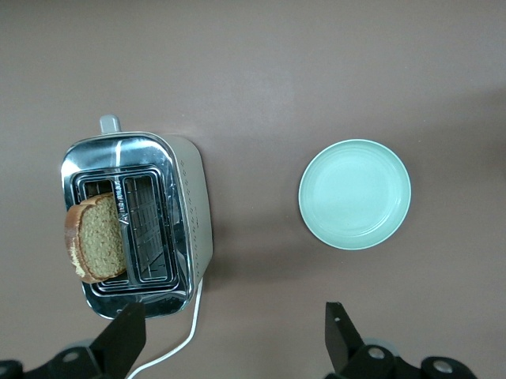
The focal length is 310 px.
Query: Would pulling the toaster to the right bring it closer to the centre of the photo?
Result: yes
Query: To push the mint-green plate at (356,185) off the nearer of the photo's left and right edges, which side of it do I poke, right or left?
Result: left
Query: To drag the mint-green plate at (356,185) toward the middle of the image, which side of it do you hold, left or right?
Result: left
